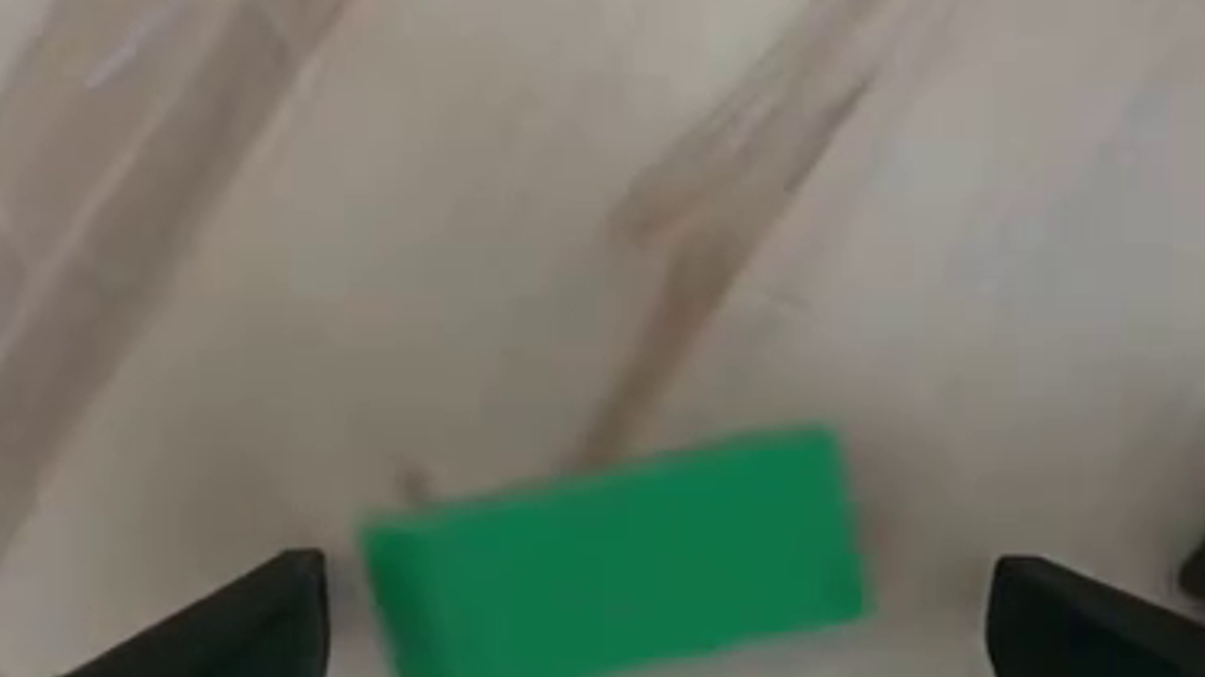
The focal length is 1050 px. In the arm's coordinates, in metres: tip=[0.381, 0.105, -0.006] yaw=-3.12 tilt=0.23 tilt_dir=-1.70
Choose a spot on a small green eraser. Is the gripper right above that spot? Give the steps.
Small green eraser: pixel (574, 578)
Spot straight below the gripper: (657, 592)
Gap right in the picture ≈ -0.008 m
Gap up in the picture ≈ 0.003 m
Picture right, in the arm's axes = (cos(yaw), sin(yaw)) = (cos(-3.12), sin(-3.12)) = (-1.000, -0.022)
Picture up, in the arm's axes = (-sin(yaw), cos(yaw)) = (0.022, -1.000)
Move = gap right * picture right + gap up * picture up = -0.008 * (-1.000, -0.022) + 0.003 * (0.022, -1.000) = (0.008, -0.003) m
Goal = tip + move = (0.381, 0.105) + (0.008, -0.003) = (0.389, 0.102) m
Length of the move = sqrt(0.008^2 + (-0.003)^2) = 0.009 m
Lined up (within 0.02 m)? 0.009 < 0.02, so yes
